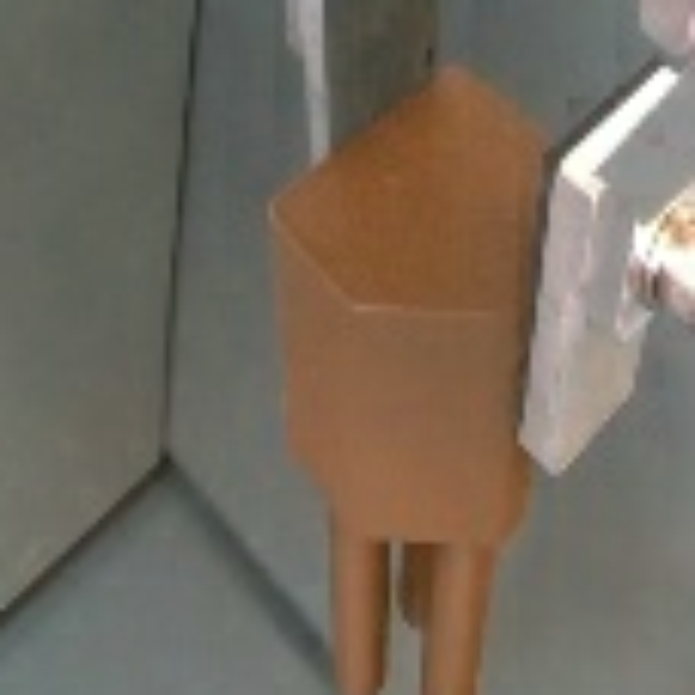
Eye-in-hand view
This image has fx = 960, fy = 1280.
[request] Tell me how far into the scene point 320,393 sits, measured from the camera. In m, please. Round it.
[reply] 0.15 m
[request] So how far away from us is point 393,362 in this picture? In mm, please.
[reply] 138 mm
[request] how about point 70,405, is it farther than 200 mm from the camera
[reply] yes
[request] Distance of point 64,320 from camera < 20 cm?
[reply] no
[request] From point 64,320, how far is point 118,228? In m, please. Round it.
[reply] 0.03 m
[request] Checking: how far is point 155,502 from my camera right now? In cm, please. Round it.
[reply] 35 cm
